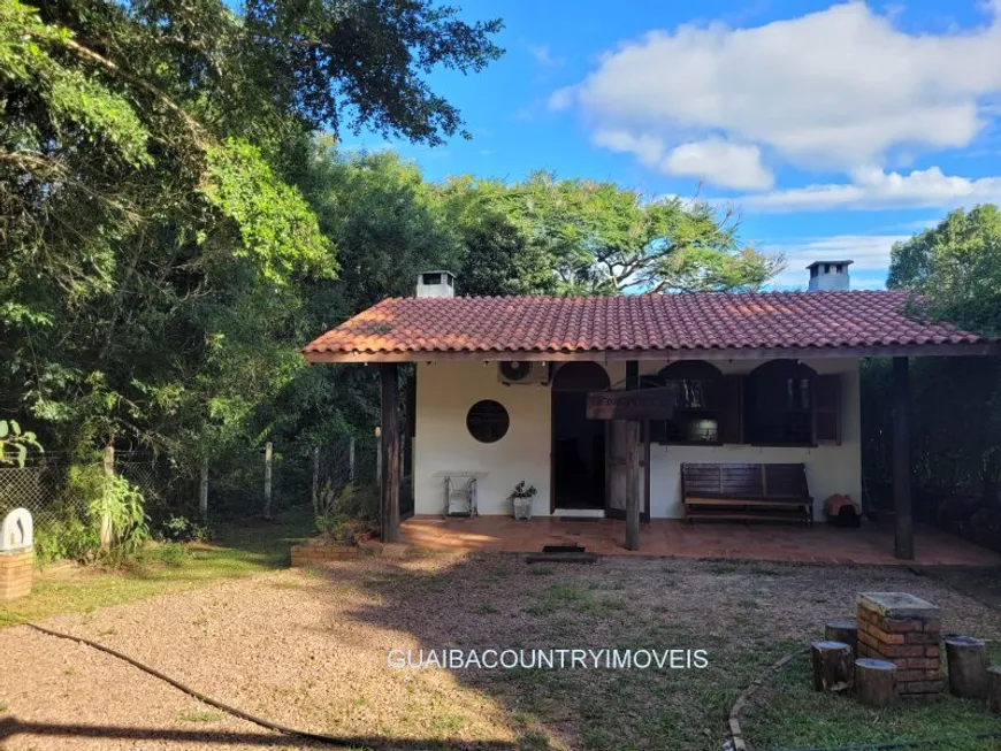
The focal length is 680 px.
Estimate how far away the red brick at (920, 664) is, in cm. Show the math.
Opposite edges: (892, 661), (941, 662)
True size ≈ 27.9 cm
Size in the image = √((941 − 892)² + (662 − 661)²) = 49 px
Depth = focal length × true size / size in the image = 680 × 27.9 / 49 = 387.2 cm
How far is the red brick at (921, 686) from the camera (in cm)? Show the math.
Opposite edges: (897, 686), (945, 688)
True size ≈ 27.5 cm
Size in the image = √((945 − 897)² + (688 − 686)²) = 48 px
Depth = focal length × true size / size in the image = 680 × 27.5 / 48 = 389.6 cm
